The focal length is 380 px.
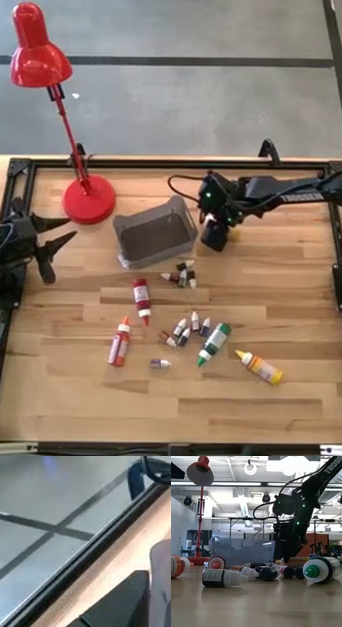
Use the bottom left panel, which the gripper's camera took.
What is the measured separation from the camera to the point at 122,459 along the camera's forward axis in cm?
305.4

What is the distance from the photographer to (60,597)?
52.9cm

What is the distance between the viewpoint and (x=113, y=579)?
529mm

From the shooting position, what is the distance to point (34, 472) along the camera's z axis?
127.41 inches

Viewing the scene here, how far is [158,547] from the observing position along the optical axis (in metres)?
0.421

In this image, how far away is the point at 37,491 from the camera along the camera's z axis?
2.911 metres

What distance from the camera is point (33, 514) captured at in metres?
2.617

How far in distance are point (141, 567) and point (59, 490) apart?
235.6 cm

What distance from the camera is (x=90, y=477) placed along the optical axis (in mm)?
2896

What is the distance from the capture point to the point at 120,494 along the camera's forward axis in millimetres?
2565

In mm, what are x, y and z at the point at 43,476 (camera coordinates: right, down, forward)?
(-315, -521, 3122)

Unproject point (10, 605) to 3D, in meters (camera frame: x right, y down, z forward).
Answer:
(-0.333, 0.298, 1.892)

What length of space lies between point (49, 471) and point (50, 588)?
9.013ft

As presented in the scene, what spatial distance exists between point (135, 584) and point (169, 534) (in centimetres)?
49.8

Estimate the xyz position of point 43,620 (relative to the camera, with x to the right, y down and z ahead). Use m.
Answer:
(-0.049, 0.099, 0.502)
